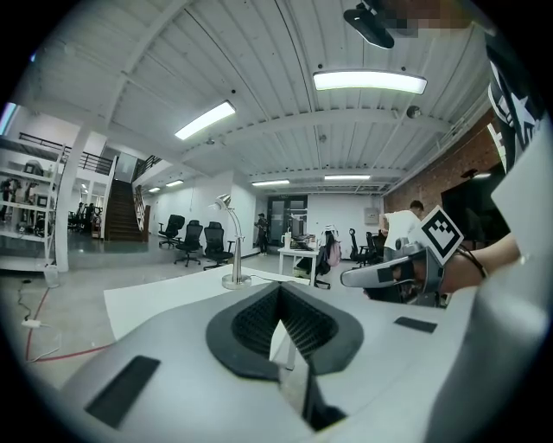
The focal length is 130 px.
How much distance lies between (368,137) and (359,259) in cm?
286.1

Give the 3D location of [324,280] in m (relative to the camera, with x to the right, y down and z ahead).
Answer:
(1.057, 1.389, 2.722)

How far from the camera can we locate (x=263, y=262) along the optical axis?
409.1cm

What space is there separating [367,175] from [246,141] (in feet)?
9.96

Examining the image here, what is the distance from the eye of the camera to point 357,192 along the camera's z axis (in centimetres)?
447.3

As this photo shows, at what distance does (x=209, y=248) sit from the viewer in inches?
109.37

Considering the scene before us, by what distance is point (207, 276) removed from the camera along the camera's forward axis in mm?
662

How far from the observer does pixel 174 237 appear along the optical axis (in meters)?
3.62

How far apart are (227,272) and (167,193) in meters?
6.57

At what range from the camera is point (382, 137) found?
1.89 meters

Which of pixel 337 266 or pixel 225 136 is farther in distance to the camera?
pixel 337 266

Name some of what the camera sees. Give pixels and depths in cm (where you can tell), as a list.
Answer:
- white table [164, 294]
- silver desk lamp [237, 262]: 60.3 cm

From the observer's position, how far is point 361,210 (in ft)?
14.95

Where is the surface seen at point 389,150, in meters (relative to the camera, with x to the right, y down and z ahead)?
(2.535, -1.573, 2.230)

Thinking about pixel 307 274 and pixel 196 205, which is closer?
pixel 307 274

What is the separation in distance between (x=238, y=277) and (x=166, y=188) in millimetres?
7023

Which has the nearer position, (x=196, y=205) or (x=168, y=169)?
(x=168, y=169)

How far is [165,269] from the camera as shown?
7.447 ft
